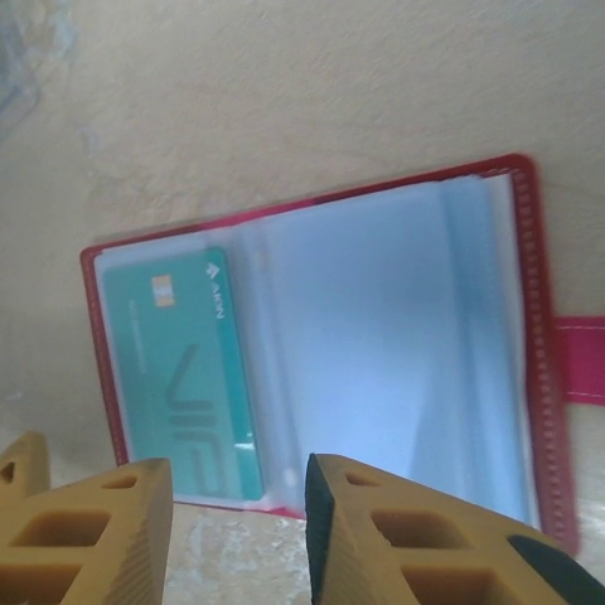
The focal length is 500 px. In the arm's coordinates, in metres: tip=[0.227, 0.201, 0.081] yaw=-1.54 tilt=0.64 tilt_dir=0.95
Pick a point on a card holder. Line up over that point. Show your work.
Card holder: pixel (368, 353)
Spot straight below the gripper: (352, 395)
Offset right in the image ≈ 0.004 m
Offset up in the image ≈ 0.014 m
Image right, in the arm's axes = (cos(yaw), sin(yaw)) = (cos(-1.54), sin(-1.54)) = (0.031, -1.000)
Image up, in the arm's axes = (-sin(yaw), cos(yaw)) = (1.000, 0.031)
Move = offset right × image right + offset up × image up = 0.004 × (0.031, -1.000) + 0.014 × (1.000, 0.031) = (0.014, -0.004) m
New position = tip + move = (0.227, 0.201) + (0.014, -0.004) = (0.241, 0.197) m
Length of the move = √(0.014² + (-0.004)²) = 0.015 m
Lined up already (within 0.02 m)? 0.015 < 0.02, so yes
